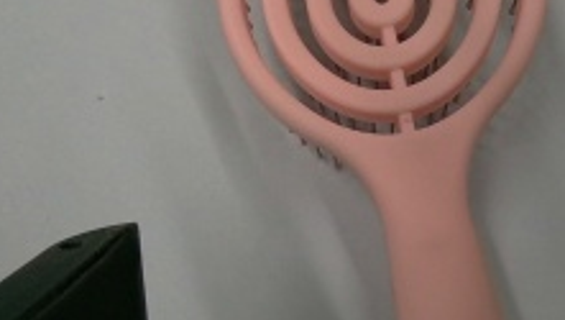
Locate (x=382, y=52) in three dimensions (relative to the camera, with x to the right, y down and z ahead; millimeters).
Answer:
(22, -24, 123)

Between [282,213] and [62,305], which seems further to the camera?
[282,213]

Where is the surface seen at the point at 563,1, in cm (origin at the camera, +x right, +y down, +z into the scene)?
(8.3, -4.7, 15.8)

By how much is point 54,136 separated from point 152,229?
37 mm

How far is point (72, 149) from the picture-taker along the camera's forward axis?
15.6cm

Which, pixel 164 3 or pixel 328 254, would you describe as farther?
pixel 164 3

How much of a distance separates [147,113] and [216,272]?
47 mm

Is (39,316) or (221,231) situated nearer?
(39,316)

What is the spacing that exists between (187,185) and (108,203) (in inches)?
0.82

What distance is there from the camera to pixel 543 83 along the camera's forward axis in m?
0.151

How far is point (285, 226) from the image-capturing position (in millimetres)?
146

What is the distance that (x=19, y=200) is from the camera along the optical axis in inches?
6.05

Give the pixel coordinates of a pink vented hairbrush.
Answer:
(407, 85)

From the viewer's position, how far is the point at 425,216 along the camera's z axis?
0.385 feet

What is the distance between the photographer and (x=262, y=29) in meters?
0.162

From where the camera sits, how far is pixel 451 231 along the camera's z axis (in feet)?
0.380

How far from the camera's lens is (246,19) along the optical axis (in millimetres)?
126
